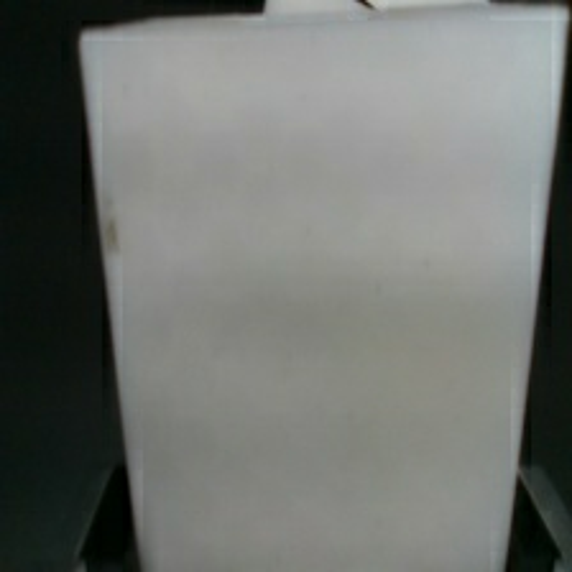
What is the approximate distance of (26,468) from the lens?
289 millimetres

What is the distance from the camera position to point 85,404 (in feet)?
0.91

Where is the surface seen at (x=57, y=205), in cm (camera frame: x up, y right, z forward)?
(2.6, -14.1, 24.6)

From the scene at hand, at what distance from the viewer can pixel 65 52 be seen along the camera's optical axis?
22.7 cm

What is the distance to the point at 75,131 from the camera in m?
0.24

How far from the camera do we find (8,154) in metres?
0.24

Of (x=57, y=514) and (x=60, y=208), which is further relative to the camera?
(x=57, y=514)

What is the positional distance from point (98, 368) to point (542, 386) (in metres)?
0.28

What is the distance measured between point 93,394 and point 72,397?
0.01m

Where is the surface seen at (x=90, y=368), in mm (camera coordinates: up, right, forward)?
(-33, -133, 269)

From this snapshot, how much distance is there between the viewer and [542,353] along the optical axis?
24.0 centimetres

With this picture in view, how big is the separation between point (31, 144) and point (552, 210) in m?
0.30

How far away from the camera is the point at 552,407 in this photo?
24.7 centimetres

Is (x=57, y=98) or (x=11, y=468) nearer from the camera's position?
(x=57, y=98)

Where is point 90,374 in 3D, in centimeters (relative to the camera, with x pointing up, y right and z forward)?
(-3.5, -13.3, 27.0)

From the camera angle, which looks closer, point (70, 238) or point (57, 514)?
point (70, 238)

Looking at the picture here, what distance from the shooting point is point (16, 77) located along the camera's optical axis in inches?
9.10

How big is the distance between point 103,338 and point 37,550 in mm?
123

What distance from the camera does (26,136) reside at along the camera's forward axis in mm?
238

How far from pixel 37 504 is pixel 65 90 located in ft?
0.57

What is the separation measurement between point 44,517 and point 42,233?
126mm
